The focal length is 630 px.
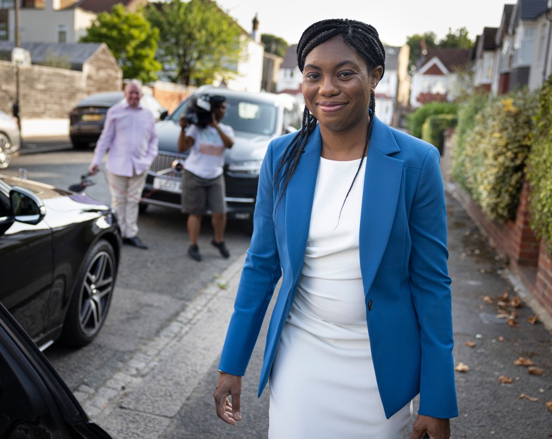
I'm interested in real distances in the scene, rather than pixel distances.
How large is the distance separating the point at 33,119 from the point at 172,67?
90.8 ft

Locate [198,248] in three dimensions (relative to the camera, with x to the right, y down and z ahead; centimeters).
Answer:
(-96, 36, 788)

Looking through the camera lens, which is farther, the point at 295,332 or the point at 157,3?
the point at 157,3

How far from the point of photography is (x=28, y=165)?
14922mm

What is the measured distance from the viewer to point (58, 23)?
4850 cm

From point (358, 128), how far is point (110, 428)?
2.52 m

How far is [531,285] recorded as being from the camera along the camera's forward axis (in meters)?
6.48

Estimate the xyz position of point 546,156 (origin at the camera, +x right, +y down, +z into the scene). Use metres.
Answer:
(2.43, -0.56, 5.67)

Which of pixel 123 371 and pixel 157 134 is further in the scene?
pixel 157 134

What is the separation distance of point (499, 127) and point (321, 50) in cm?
714

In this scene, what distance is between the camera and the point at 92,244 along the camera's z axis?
4.59 m

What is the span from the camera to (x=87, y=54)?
105ft

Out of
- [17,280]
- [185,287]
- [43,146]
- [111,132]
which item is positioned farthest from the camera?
[43,146]

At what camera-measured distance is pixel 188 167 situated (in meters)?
7.49

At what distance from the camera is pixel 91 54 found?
31344 millimetres

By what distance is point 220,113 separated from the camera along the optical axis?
753 centimetres

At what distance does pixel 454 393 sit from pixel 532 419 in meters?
2.34

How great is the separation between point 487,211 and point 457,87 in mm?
33802

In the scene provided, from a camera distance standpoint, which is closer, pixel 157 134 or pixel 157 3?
pixel 157 134

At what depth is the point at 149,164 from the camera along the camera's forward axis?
318 inches

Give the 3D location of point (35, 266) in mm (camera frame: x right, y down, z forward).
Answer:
(-1432, 281, 3768)

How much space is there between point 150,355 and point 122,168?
12.0ft

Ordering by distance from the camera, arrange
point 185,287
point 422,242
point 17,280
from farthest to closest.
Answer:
point 185,287 > point 17,280 > point 422,242
